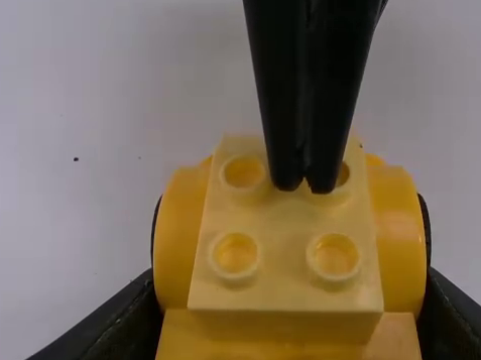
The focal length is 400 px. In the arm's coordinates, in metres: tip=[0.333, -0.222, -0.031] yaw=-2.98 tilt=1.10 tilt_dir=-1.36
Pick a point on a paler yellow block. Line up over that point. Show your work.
Paler yellow block: at (285, 256)
Where the gripper would land: (285, 291)
Error right in the picture ≈ 0.003 m
Error up in the picture ≈ -0.005 m (as if seen from straight overhead; perspective puts the point's pixel above the landing spot)
Picture right, in the arm's axes = (cos(yaw), sin(yaw)) = (cos(-2.98), sin(-2.98)) = (-0.987, -0.161)
Picture up, in the arm's axes = (-sin(yaw), cos(yaw)) = (0.161, -0.987)
Move = error right × picture right + error up × picture up = 0.003 × (-0.987, -0.161) + (-0.005) × (0.161, -0.987) = (-0.004, 0.004) m
Goal = tip + move = (0.333, -0.222) + (-0.004, 0.004) = (0.329, -0.218) m
Distance to move = √((-0.004)² + 0.004²) = 0.006 m
Already lined up (within 0.02 m)? 0.006 < 0.02, so yes
